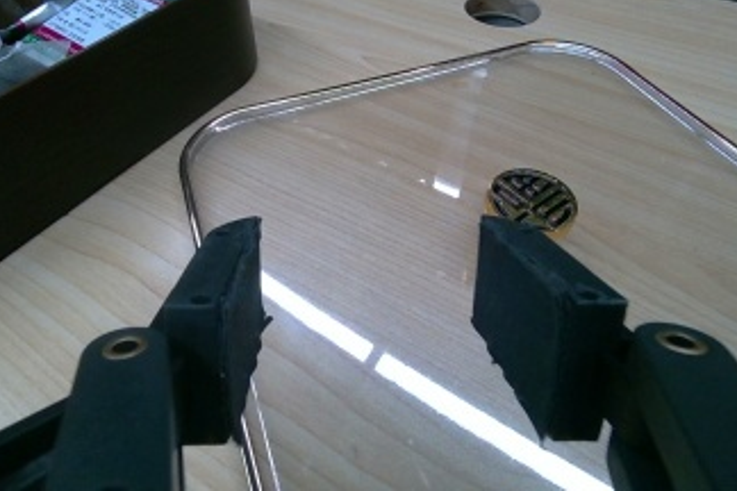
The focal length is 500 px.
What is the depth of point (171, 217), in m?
0.224
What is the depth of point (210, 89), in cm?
26.5
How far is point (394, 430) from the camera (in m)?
0.161
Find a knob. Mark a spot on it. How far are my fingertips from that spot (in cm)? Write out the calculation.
Where the fingertips would meet: at (365, 246), depth ≈ 11.2 cm
Knob: at (533, 196), depth ≈ 18.5 cm
Ahead = object depth − fingertip depth = 18.5 − 11.2 = 7.3 cm
Right of the fingertips ≈ 6.9 cm
Down from the fingertips ≈ -1.5 cm
Straight-line distance = √(ahead² + right² + down²) = √(7.3² + 6.9² + (-1.5)²) = 10.2 cm
